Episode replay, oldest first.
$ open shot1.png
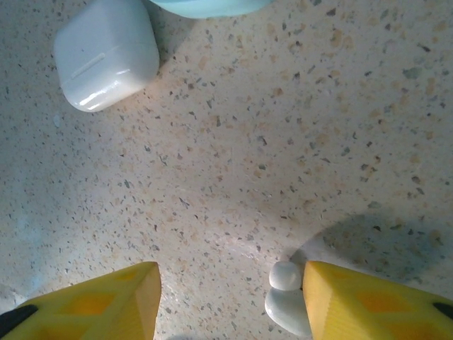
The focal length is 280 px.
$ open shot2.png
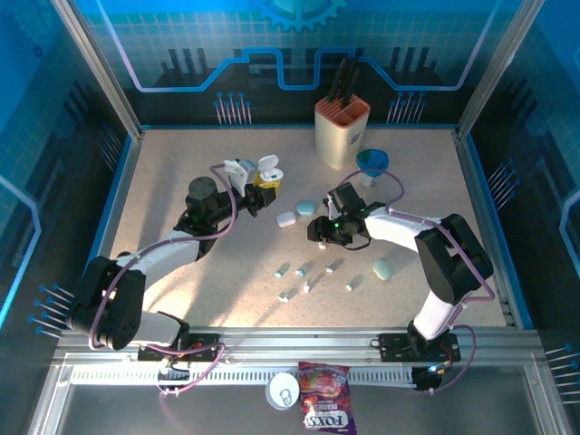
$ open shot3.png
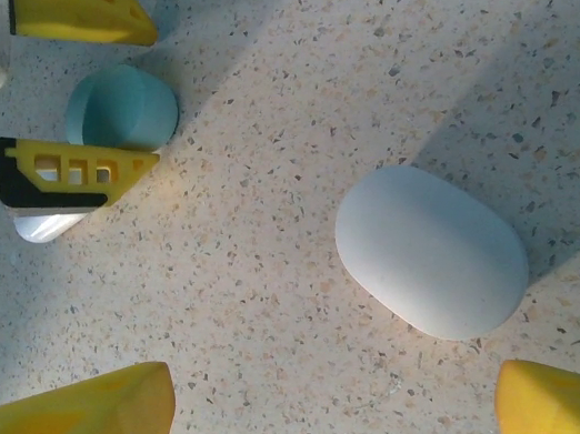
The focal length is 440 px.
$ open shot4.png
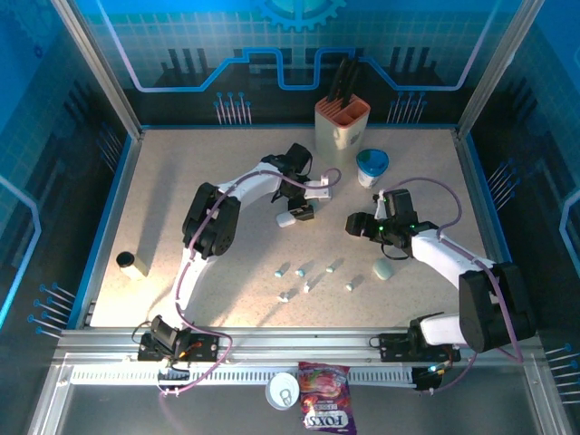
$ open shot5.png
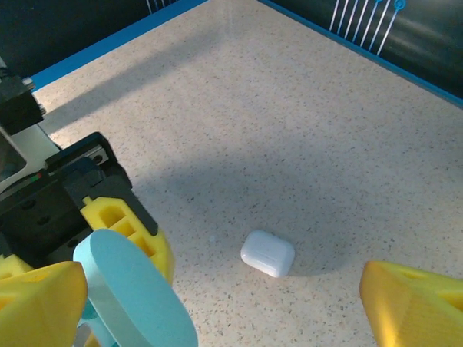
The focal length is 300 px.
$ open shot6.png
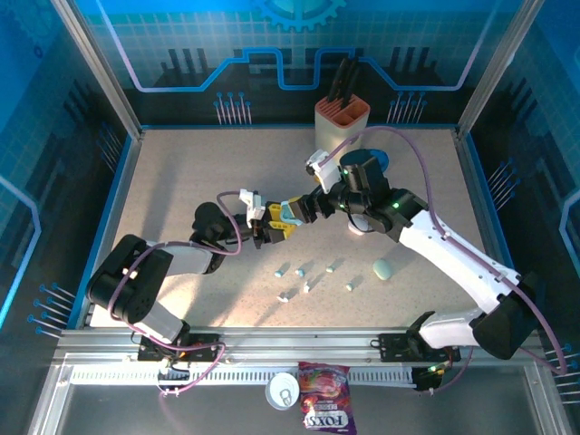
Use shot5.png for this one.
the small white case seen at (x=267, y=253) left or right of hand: Right
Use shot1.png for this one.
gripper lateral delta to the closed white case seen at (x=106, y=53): Left 0.053 m
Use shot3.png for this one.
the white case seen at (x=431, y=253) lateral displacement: Right 0.028 m
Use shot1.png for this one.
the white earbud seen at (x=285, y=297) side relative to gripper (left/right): Right
